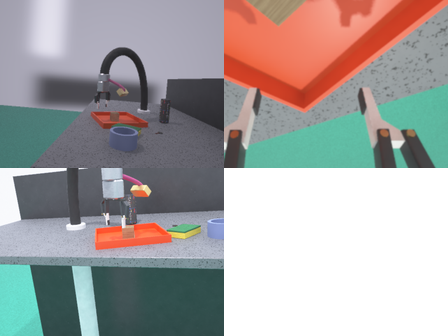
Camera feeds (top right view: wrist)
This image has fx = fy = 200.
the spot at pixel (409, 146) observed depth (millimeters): 115
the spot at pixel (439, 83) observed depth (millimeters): 236
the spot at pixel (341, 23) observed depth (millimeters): 165
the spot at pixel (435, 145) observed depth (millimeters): 2628
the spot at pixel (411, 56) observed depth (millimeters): 202
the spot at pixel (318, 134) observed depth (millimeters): 2304
